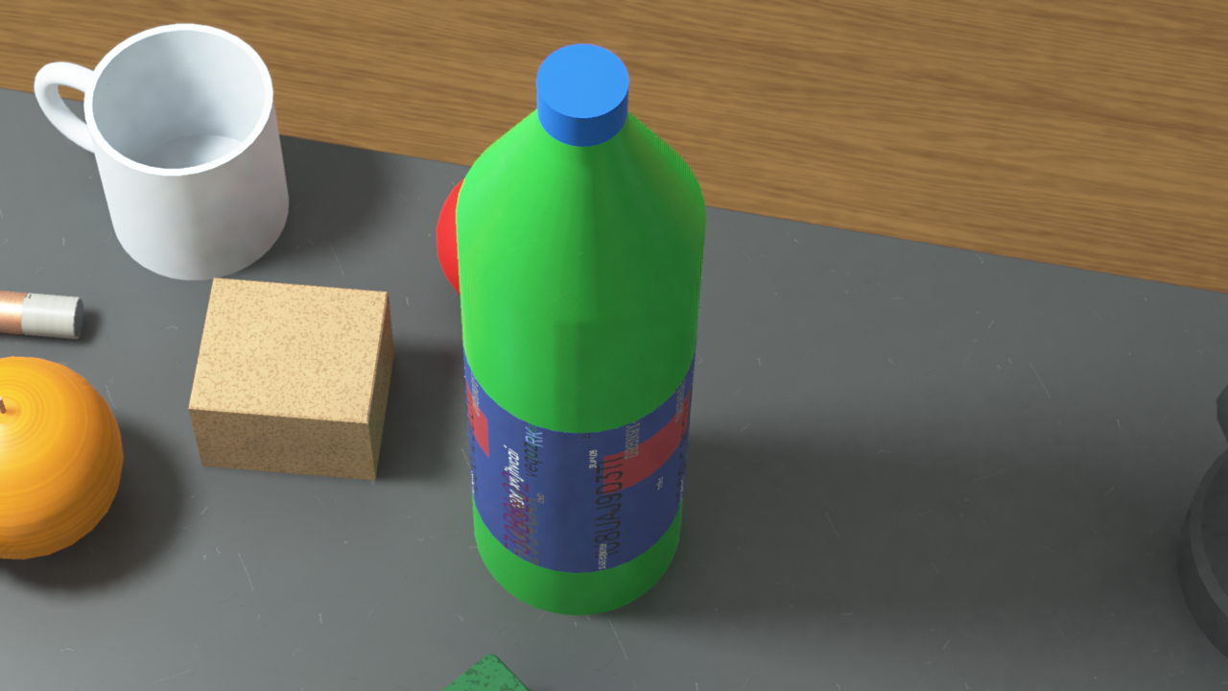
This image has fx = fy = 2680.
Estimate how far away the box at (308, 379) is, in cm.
114.7
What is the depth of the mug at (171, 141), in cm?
118.8
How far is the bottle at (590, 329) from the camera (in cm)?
97.4
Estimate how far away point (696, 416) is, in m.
1.17
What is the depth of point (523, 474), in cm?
102.2
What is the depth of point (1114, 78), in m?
2.39
